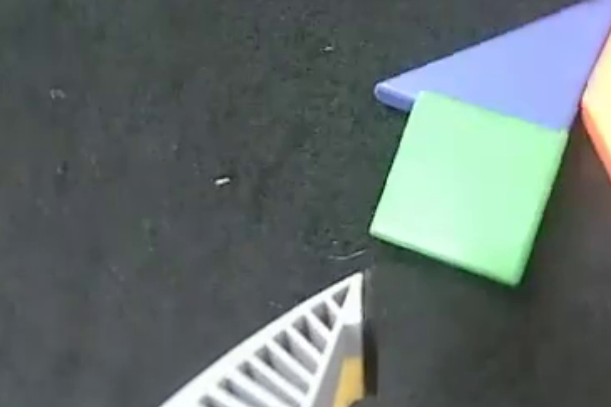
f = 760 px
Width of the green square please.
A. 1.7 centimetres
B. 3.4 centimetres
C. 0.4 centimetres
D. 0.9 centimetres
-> B. 3.4 centimetres
